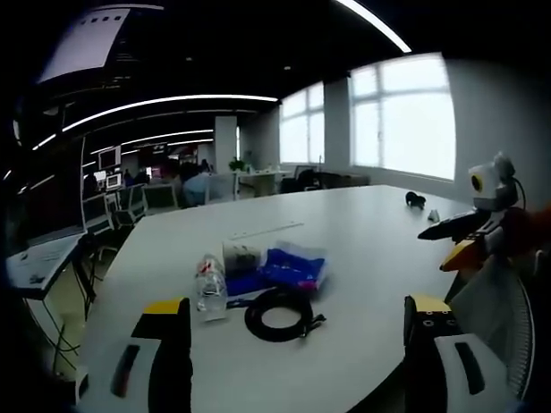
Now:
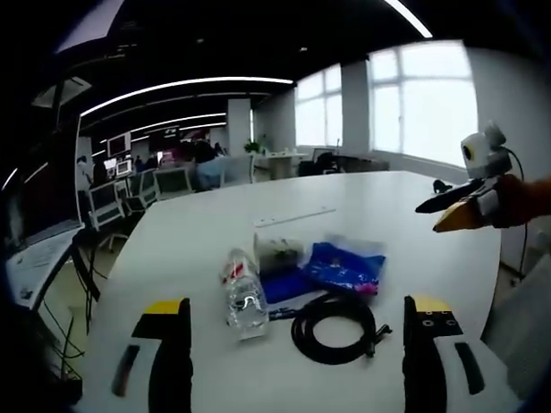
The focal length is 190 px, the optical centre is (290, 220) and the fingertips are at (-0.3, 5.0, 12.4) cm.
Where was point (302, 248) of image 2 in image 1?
[260, 254]
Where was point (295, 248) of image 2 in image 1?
[253, 253]
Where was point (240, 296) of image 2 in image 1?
[207, 288]
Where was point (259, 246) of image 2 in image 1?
[225, 251]
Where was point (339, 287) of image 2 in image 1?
[285, 283]
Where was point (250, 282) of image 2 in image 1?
[215, 277]
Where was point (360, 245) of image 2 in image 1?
[309, 251]
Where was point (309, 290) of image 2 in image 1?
[264, 286]
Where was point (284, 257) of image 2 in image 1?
[245, 261]
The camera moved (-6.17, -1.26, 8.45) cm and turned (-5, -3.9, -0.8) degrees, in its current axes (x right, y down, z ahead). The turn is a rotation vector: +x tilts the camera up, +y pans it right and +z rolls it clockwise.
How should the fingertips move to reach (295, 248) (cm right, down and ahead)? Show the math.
Match in image 1: (253, 253)
Lens distortion: small
With the camera's turn undone = (253, 253) rotated by (5, 3.9, 0.8) degrees = (266, 235)
Parallax in x = 266 - 295 = -29 px
Pixels from centre = 266 - 290 = -24 px
Depth = (focal length × move right - pixels from centre × move ahead) / parallax = (190 × (-6.17) - (-24) × 8.45) / (-29) = (-1172.3 - (-202.8)) / (-29) = -969.5 / (-29) = 33.4 cm
Right of the camera ≈ 0.8 cm
Down from the camera ≈ 5.1 cm
Offset = (right, down, depth) - fingertips = (0.8, 5.1, 33.4) - (-0.3, 5.0, 12.4) = (1.1, 0.1, 21.0) cm
Between the fingers? no
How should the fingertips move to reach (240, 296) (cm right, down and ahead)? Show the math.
Match in image 1: (207, 288)
Lens distortion: too large to triangulate
Depth ≈ 23.5 cm
Right of the camera ≈ -6.8 cm
Down from the camera ≈ 10.3 cm
Offset = (right, down, depth) - fingertips = (-6.8, 10.3, 23.5) - (-0.3, 5.0, 12.4) = (-6.5, 5.3, 11.1) cm
Between the fingers? no
